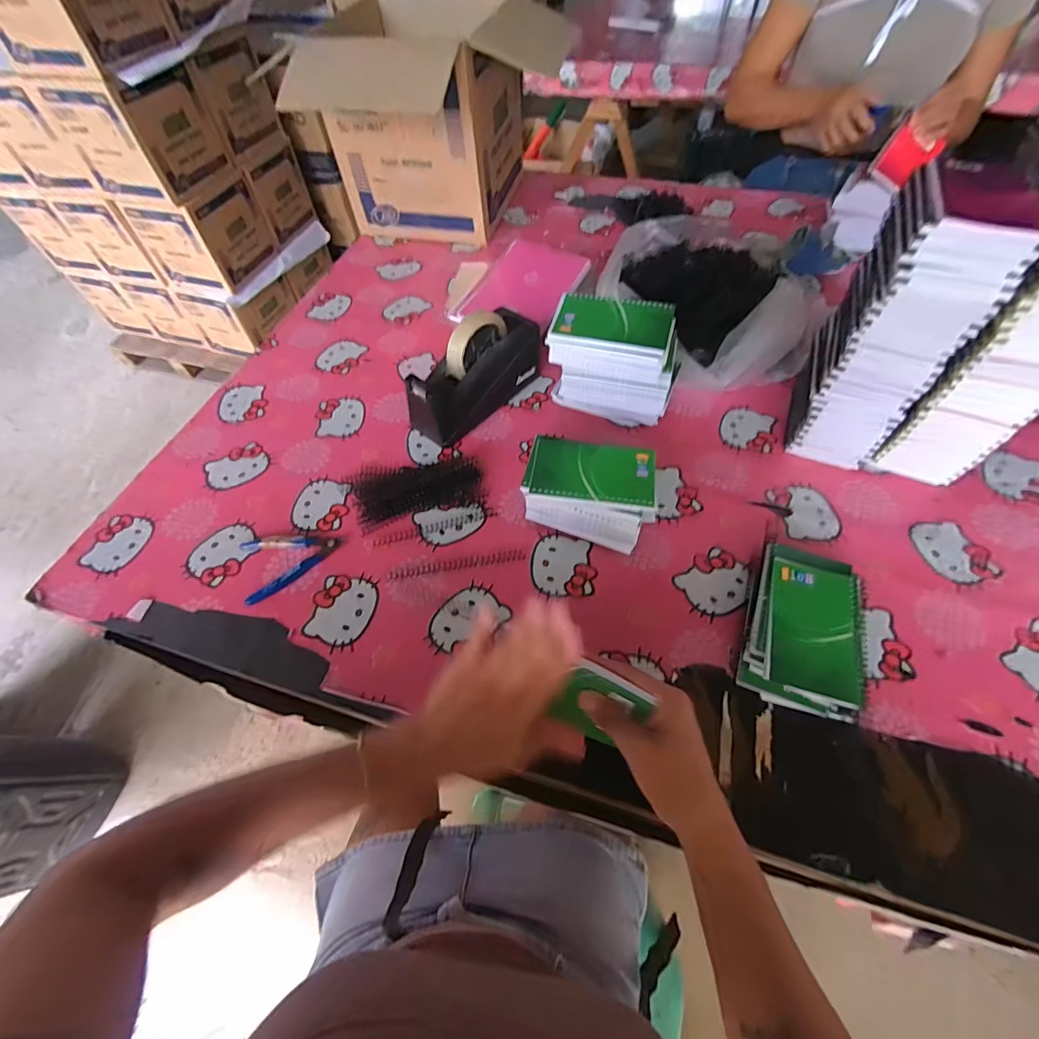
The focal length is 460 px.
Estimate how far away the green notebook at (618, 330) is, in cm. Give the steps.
Edge pixels: (552, 318), (673, 337)
Physical span parallel to the image plane ≈ 14.2 cm
Span in the image = √((673 − 552)² + (337 − 318)²) = 122 px
Distance = focal length × physical span / span in the image = 460 × 14.2 / 122 = 53.5 cm
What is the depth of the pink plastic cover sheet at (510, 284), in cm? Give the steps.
Edge pixels: (453, 277), (579, 286)
Physical span parallel to the image plane ≈ 21.7 cm
Span in the image = √((579 − 453)² + (286 − 277)²) = 126 px
Distance = focal length × physical span / span in the image = 460 × 21.7 / 126 = 79.2 cm
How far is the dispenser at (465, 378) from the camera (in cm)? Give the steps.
Edge pixels: (412, 428), (529, 319)
Physical span parallel to the image plane ≈ 21.7 cm
Span in the image = √((529 − 412)² + (428 − 319)²) = 160 px
Distance = focal length × physical span / span in the image = 460 × 21.7 / 160 = 62.4 cm
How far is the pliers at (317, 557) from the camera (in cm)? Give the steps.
Edge pixels: (245, 599), (343, 542)
Physical span parallel to the image plane ≈ 13.3 cm
Span in the image = √((343 − 245)² + (599 − 542)²) = 113 px
Distance = focal length × physical span / span in the image = 460 × 13.3 / 113 = 54.1 cm
